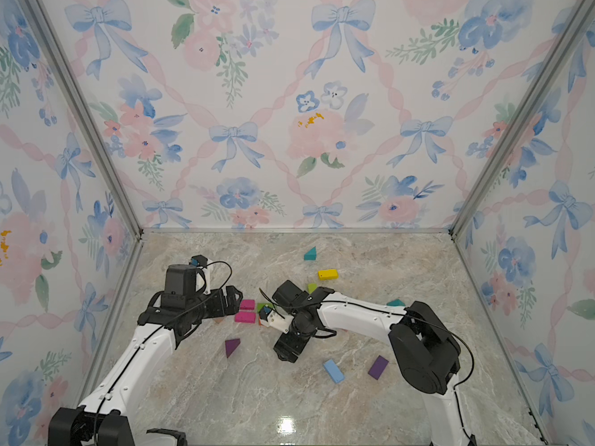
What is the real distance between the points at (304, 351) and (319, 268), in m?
0.310
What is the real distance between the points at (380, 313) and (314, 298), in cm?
16.4
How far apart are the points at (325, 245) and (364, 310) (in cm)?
60.2
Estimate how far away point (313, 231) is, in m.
1.264
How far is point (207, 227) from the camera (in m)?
1.265
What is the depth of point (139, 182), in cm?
110.8
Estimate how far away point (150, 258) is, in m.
1.153
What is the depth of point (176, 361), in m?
0.920
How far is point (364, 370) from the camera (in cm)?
90.7
